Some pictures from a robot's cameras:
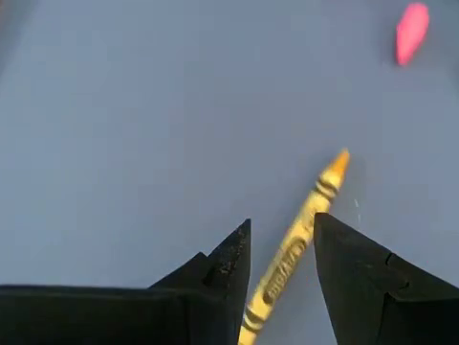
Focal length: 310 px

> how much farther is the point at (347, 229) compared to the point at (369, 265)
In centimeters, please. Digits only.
2.2
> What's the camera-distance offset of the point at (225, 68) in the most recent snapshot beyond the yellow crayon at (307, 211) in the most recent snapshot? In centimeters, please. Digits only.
2.6
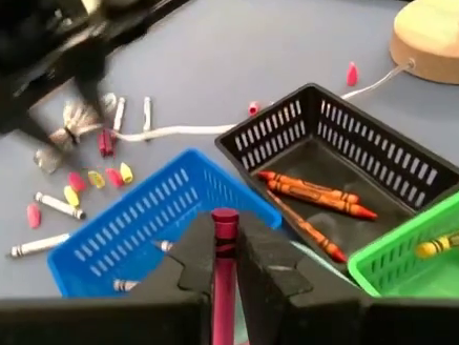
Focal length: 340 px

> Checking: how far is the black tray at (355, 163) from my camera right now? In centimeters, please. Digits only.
31.9
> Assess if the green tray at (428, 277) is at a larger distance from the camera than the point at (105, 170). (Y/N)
N.
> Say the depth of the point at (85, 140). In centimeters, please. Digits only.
43.6
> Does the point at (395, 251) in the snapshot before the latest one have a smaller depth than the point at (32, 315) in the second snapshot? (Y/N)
N.
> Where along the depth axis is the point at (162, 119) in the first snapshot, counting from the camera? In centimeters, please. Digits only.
15.5
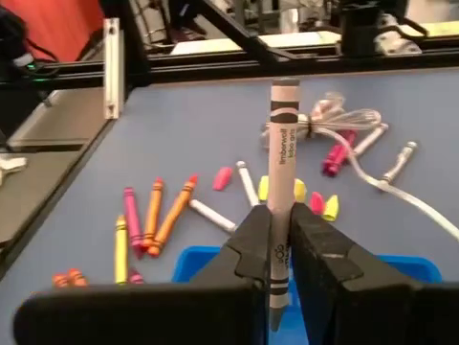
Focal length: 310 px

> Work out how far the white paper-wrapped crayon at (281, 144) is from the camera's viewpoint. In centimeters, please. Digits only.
9.4
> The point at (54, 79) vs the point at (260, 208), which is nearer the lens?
point at (260, 208)
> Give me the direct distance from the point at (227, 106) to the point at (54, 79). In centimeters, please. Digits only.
33.2
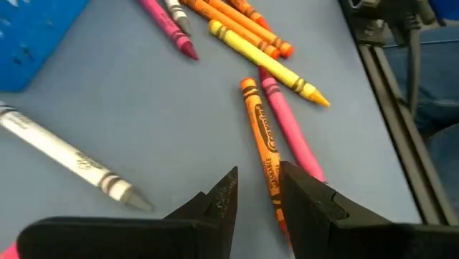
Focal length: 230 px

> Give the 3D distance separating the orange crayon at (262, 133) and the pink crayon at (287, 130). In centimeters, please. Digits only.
1.6
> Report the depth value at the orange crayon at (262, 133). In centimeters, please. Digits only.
11.8
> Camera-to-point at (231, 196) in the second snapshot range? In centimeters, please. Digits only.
27.9
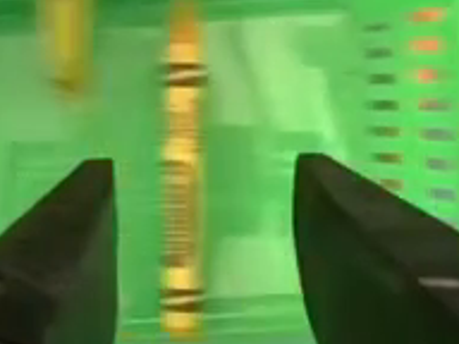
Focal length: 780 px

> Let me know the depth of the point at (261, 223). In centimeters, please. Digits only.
22.3
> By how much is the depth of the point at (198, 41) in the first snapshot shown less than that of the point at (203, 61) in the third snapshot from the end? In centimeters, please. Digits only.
37.4
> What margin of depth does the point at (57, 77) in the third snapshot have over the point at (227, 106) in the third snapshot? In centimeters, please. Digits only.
12.3
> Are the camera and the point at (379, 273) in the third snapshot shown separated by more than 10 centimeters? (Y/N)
N.
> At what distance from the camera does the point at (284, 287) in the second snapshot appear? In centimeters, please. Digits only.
6.4
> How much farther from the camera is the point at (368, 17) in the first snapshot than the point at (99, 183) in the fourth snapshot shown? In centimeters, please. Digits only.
5.5
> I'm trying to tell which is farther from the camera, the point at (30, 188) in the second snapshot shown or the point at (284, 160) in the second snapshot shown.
point at (30, 188) in the second snapshot shown
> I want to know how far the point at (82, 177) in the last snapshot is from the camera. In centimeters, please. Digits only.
9.6
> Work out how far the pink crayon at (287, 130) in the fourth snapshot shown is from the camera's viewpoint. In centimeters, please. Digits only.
12.4
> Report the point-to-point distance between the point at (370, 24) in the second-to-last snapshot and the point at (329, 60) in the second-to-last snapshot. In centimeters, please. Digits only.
5.1
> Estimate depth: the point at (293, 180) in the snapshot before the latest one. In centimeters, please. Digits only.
8.4
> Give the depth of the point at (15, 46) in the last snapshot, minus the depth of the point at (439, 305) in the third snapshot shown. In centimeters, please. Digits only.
18.0
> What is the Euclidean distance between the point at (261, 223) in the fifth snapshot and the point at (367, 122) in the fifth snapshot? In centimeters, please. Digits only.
4.0
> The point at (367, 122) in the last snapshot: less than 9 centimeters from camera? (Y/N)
N.
